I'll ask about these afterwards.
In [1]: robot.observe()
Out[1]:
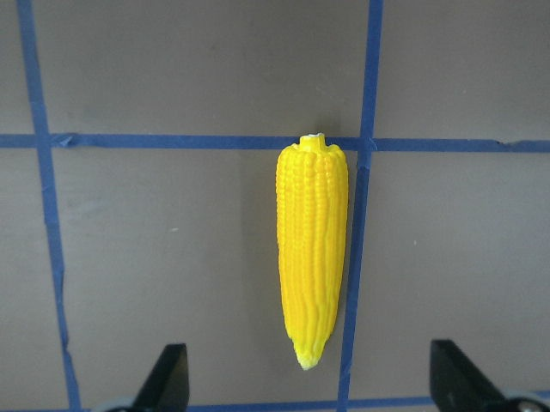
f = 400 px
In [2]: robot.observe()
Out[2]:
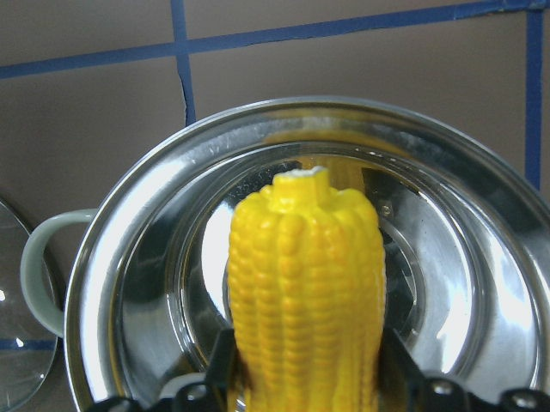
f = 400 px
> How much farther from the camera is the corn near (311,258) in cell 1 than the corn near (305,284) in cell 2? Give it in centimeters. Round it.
15
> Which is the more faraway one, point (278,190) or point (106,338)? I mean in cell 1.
point (106,338)
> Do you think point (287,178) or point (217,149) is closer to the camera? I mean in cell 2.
point (287,178)
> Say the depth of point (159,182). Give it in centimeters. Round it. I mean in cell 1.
30
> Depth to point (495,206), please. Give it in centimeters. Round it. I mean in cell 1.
32
